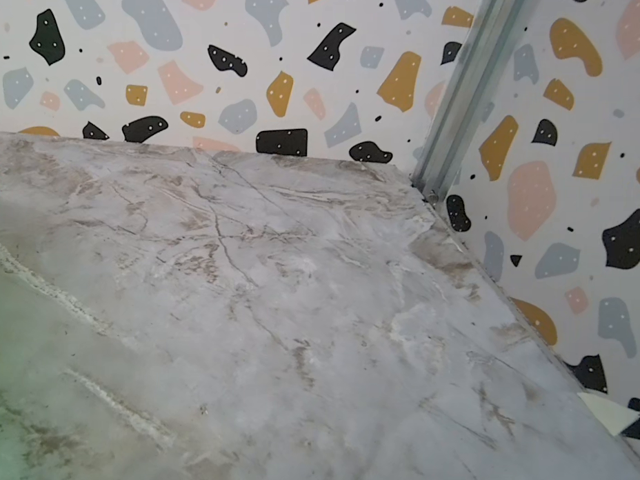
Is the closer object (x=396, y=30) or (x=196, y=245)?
(x=196, y=245)

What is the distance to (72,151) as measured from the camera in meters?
0.397

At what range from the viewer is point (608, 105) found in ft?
1.381

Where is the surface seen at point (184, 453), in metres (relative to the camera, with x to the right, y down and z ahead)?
(-0.063, 0.093, 0.202)

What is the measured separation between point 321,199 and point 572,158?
193 millimetres

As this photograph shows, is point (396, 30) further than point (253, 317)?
Yes

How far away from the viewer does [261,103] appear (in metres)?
0.486

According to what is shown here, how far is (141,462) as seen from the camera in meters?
0.192

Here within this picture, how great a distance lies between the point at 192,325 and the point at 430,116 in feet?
1.237

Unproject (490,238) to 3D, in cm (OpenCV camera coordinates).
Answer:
(15.4, 0.1, 51.1)

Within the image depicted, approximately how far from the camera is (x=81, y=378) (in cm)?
21.4

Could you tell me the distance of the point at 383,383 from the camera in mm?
279

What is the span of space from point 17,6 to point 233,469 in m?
0.410

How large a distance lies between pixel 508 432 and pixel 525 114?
0.977 feet

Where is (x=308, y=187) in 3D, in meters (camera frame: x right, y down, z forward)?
(-0.016, -0.046, 0.455)

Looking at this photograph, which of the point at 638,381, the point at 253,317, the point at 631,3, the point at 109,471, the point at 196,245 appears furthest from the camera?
the point at 631,3

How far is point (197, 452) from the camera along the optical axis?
8.10 inches

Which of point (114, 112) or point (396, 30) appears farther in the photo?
point (396, 30)

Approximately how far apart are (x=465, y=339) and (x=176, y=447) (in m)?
0.204

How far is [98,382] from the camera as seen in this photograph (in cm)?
21.6

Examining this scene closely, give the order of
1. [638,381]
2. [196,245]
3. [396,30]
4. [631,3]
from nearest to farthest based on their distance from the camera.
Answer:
[196,245] < [638,381] < [631,3] < [396,30]

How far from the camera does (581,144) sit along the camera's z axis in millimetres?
437

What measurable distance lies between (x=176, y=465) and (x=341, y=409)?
0.094 meters
